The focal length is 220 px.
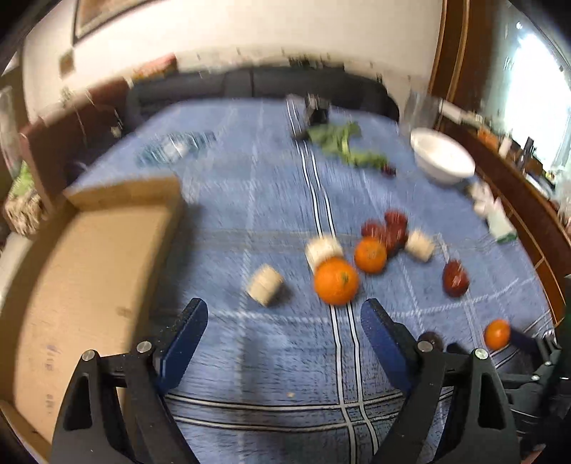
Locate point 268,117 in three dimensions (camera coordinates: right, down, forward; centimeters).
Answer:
(-3.9, -29.1, 46.4)

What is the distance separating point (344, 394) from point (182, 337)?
11.3 cm

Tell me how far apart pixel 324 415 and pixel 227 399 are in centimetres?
6.5

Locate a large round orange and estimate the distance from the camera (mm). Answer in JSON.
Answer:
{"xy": [335, 281], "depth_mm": 153}

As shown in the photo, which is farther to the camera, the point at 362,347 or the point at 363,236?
the point at 363,236

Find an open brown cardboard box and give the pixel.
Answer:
[71, 286]

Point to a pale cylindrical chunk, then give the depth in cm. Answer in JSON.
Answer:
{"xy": [265, 286], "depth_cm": 15.0}

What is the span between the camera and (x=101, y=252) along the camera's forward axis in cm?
17.3

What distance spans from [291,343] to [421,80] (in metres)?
1.772

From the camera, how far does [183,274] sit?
0.571 ft

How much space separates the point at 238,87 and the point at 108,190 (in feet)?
3.754

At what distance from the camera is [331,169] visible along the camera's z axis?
30.4 centimetres

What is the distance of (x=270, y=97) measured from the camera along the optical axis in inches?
41.41

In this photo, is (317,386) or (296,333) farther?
(296,333)

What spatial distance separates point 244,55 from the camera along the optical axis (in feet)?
3.407

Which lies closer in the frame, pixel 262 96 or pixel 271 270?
pixel 271 270

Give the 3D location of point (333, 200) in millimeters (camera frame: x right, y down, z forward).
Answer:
(58, -48, 256)

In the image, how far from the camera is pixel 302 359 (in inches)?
5.36

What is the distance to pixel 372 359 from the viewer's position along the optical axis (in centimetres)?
13.7

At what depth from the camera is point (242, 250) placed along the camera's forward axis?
0.652 feet
